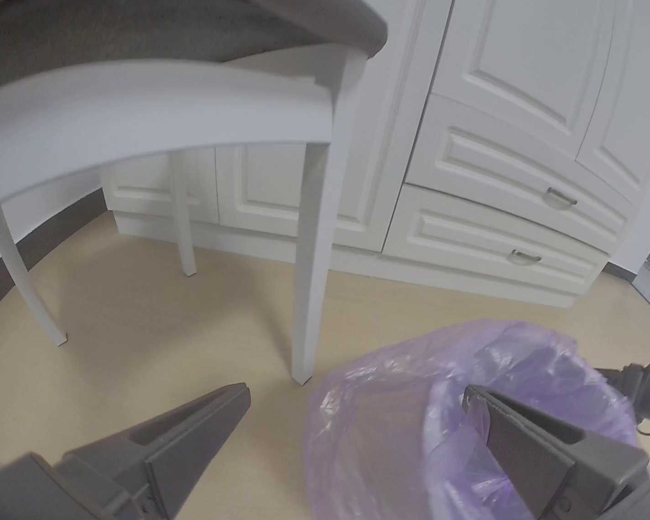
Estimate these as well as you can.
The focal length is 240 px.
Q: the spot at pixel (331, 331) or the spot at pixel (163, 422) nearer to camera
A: Depth-wise, of the spot at pixel (331, 331) and the spot at pixel (163, 422), the nearer is the spot at pixel (163, 422).
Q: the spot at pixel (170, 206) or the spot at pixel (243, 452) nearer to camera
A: Depth-wise, of the spot at pixel (170, 206) and the spot at pixel (243, 452), the nearer is the spot at pixel (243, 452).
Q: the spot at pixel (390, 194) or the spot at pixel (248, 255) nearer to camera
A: Depth-wise, of the spot at pixel (390, 194) and the spot at pixel (248, 255), the nearer is the spot at pixel (390, 194).
